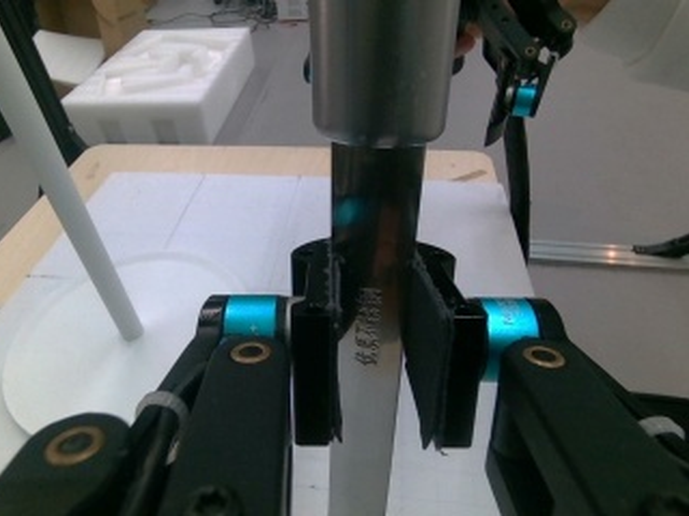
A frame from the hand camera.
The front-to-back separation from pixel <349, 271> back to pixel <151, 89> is 171.7 centimetres.
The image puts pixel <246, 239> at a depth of 50.3 centimetres.
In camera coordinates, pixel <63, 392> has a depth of 35.5 centimetres.
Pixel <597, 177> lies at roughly 166.5 centimetres from the camera.
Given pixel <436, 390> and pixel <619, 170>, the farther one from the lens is pixel <619, 170>.
